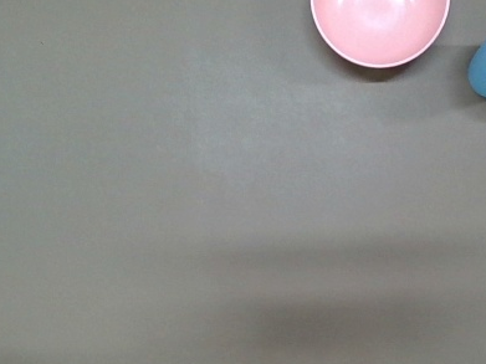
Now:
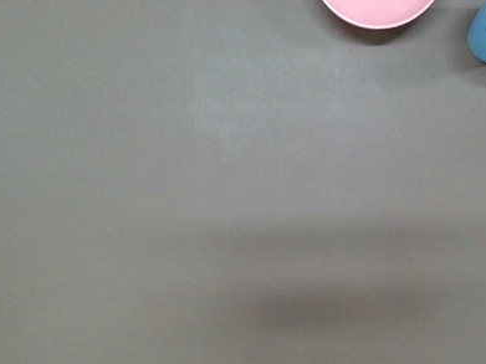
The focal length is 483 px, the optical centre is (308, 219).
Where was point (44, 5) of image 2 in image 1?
[50, 45]
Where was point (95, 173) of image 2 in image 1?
[98, 209]
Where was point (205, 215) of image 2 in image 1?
[209, 251]
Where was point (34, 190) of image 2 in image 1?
[37, 227]
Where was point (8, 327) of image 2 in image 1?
out of view
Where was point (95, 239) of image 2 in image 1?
[98, 275]
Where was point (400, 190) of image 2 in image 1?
[404, 225]
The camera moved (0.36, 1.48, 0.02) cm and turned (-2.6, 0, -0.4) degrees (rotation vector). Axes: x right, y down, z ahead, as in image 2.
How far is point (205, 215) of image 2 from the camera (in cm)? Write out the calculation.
In image 1: (209, 251)
Lens distortion: small
Corrected for the turn = (209, 251) rotated by (2.6, 0, 0.4) degrees = (209, 228)
Shift in y = 228 − 215 = 13 px
Pixels from centre = 228 − 219 = 9 px
Depth = (focal length × move down − pixels from centre × move ahead) ÷ shift = (483 × 1.48 − 9 × 0.02) ÷ 13 = (714.84 − 0.18) ÷ 13 = 714.66 ÷ 13 = 55.0 cm
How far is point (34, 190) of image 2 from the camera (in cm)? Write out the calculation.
In image 1: (37, 227)
Lens distortion: small
Corrected for the turn = (37, 227) rotated by (2.6, 0, 0.4) degrees = (37, 203)
Shift in y = 203 − 190 = 13 px
Pixels from centre = 203 − 219 = -16 px
Depth = (focal length × move down − pixels from centre × move ahead) ÷ shift = (483 × 1.48 − (-16) × 0.02) ÷ 13 = (714.84 − (-0.32)) ÷ 13 = 715.16 ÷ 13 = 55.0 cm
